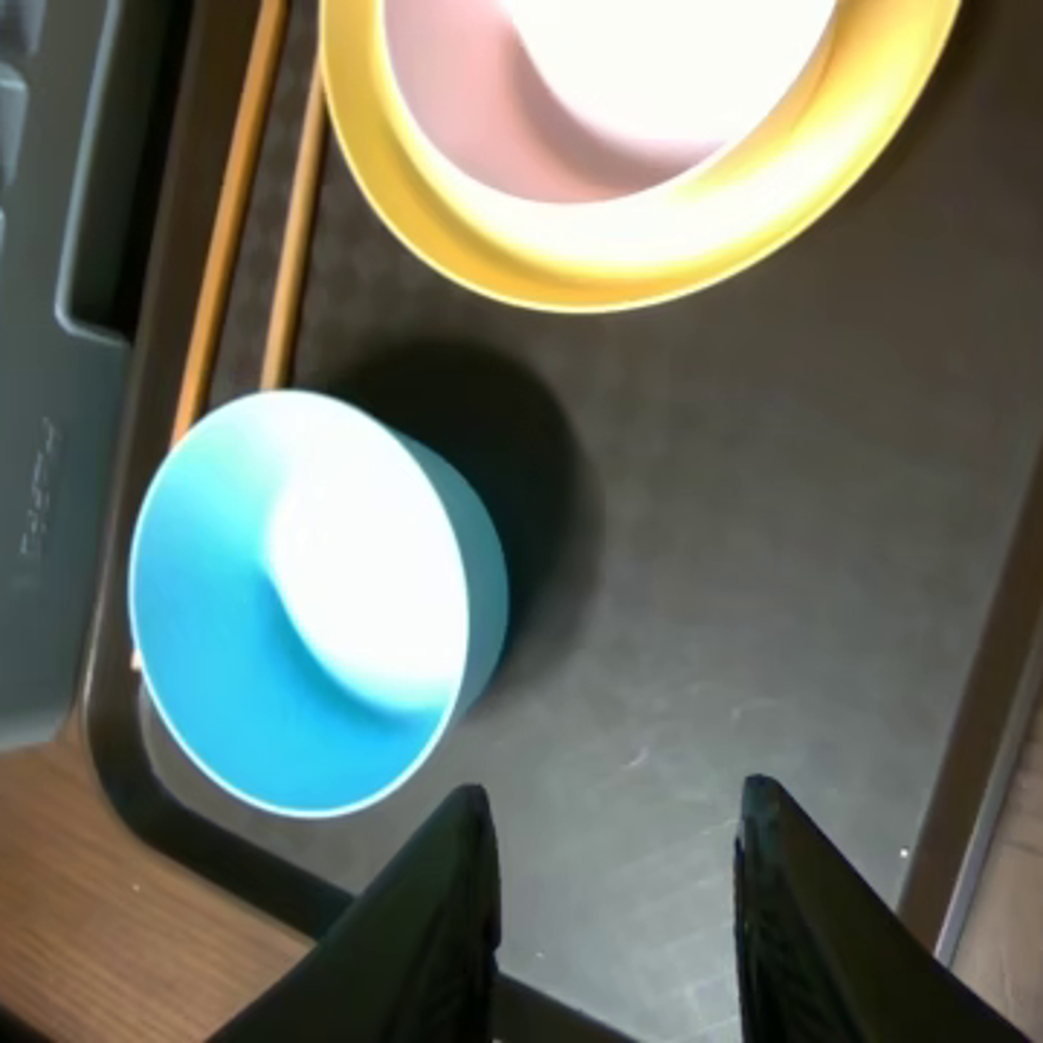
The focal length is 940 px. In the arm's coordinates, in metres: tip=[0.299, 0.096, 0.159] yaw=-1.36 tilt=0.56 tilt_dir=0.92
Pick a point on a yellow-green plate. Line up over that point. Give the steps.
Yellow-green plate: at (621, 256)
Going straight down, the gripper lands at: (838, 641)
Gap right in the image: about -0.059 m
Gap up in the image: about 0.107 m
Image right, in the arm's axes = (cos(yaw), sin(yaw)) = (cos(-1.36), sin(-1.36)) = (0.209, -0.978)
Image up, in the arm's axes = (-sin(yaw), cos(yaw)) = (0.978, 0.209)
Move = gap right * image right + gap up * image up = -0.059 * (0.209, -0.978) + 0.107 * (0.978, 0.209) = (0.092, 0.080) m
Goal = tip + move = (0.299, 0.096) + (0.092, 0.080) = (0.391, 0.176) m
Length of the move = sqrt(0.092^2 + 0.080^2) = 0.122 m
Already lined up (within 0.02 m)? 0.122 >= 0.02, so no
